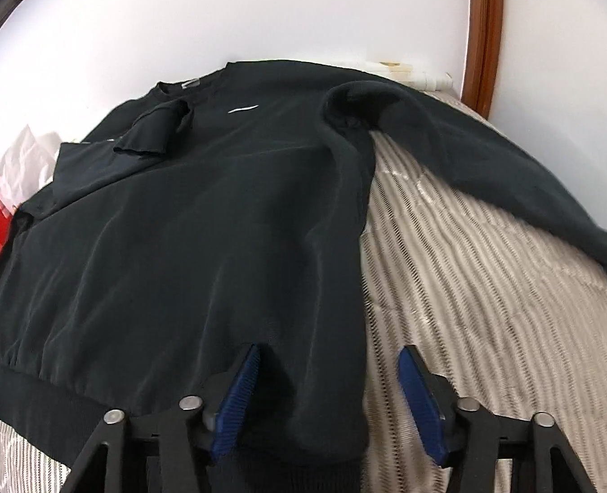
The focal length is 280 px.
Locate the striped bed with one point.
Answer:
[482,308]

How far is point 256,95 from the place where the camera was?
0.420 meters

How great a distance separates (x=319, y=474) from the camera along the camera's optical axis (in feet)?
0.284

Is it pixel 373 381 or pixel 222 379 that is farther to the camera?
pixel 373 381

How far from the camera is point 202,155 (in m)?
0.276

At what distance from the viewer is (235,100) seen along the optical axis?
16.41 inches

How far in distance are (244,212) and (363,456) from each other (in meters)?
0.160

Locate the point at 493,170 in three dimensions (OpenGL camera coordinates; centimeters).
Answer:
(17.7, 7.8, -21.2)

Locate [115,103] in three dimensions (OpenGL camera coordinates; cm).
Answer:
(-44.3, 35.1, -47.9)

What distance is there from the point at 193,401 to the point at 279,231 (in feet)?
0.380

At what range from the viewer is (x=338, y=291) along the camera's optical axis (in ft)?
0.448

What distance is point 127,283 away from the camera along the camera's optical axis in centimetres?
15.6

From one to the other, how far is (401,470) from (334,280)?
0.101 meters

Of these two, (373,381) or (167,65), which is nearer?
(373,381)

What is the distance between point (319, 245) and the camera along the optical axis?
0.520 feet

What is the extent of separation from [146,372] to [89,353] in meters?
0.050

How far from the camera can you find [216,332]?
12.8 cm

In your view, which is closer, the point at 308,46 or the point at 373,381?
the point at 373,381
